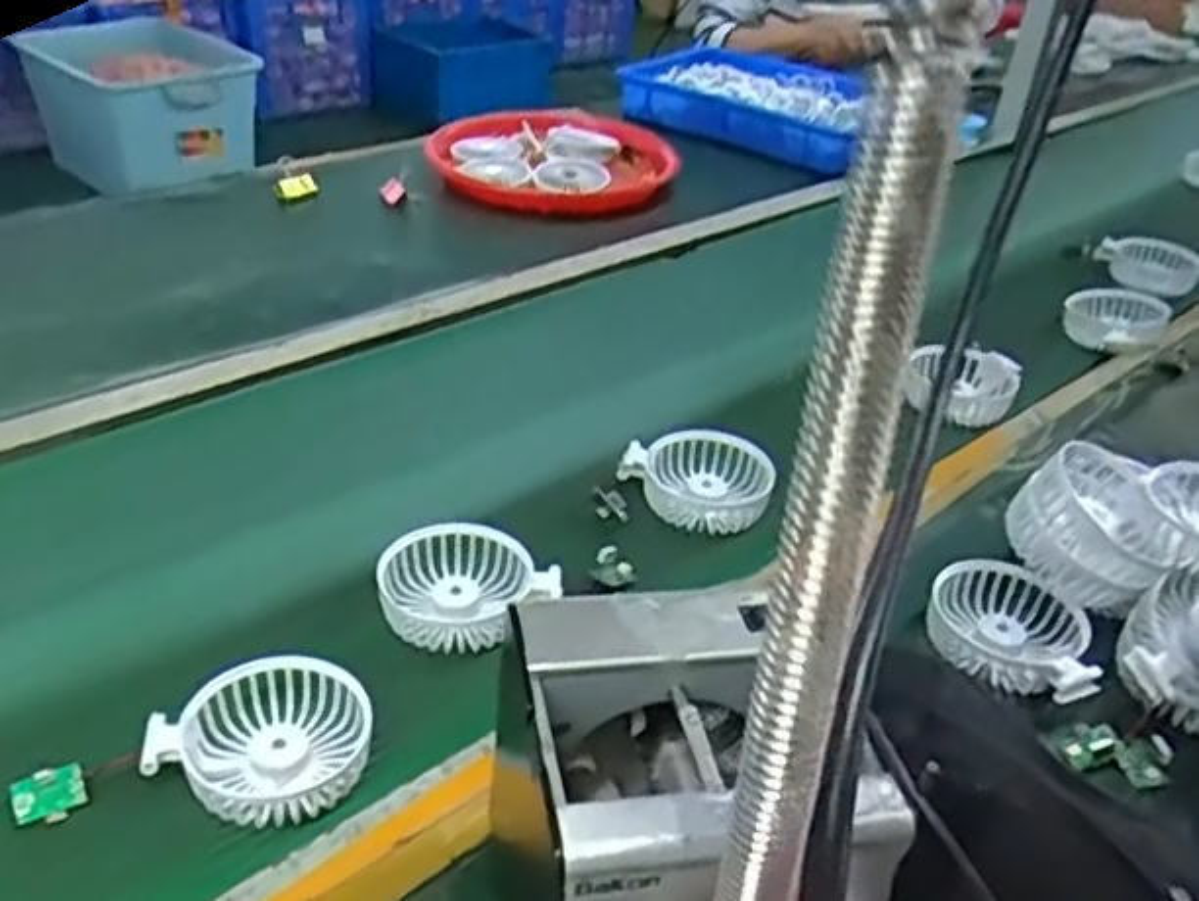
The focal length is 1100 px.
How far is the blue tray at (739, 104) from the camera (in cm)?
131.7
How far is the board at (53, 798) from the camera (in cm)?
51.8
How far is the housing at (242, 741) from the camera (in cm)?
54.4
